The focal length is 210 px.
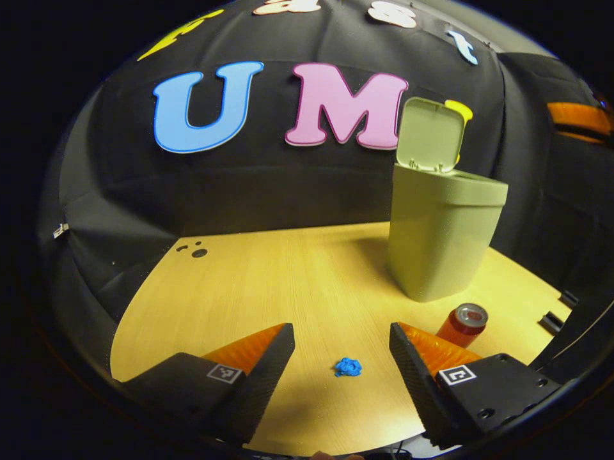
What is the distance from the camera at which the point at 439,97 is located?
1.512ft

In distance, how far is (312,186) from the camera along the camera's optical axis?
616 mm

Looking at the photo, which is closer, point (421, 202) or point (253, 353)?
point (253, 353)

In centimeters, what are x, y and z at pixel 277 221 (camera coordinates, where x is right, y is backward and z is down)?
(-9.9, -67.5, -3.2)

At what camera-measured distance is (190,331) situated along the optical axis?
0.30 m

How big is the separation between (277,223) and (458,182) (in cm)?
55.0

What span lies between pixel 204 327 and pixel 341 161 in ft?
1.95

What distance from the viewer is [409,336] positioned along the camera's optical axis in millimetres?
103

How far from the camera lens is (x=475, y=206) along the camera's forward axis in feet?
0.83

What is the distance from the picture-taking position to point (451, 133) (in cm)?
37.2

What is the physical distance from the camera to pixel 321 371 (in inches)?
9.23

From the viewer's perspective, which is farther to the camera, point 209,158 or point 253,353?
point 209,158

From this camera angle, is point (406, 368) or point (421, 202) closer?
point (406, 368)

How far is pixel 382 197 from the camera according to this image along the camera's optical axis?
65.5 cm

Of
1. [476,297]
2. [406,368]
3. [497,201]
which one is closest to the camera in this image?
[406,368]

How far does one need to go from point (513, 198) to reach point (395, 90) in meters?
0.80

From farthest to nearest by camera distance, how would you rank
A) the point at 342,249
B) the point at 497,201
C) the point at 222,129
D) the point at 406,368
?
1. the point at 342,249
2. the point at 222,129
3. the point at 497,201
4. the point at 406,368

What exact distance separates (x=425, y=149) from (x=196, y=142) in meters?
0.59

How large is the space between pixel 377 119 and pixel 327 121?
0.15 m

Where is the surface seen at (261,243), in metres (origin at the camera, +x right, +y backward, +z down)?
(-0.145, -0.644, 0.046)

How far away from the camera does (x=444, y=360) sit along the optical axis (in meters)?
0.07

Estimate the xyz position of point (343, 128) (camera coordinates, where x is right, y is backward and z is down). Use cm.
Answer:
(9.1, -51.5, -33.3)

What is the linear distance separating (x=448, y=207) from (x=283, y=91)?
51.1cm
